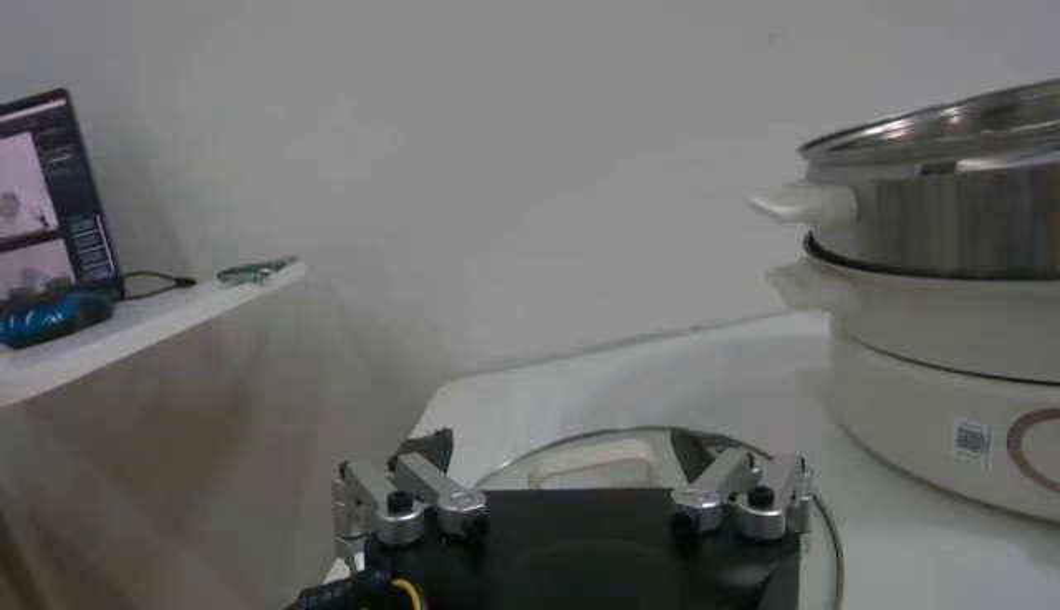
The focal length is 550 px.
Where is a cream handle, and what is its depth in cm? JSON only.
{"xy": [815, 204], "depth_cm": 34.0}
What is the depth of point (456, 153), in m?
0.669
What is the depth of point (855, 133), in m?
0.451
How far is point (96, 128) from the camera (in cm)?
69.3
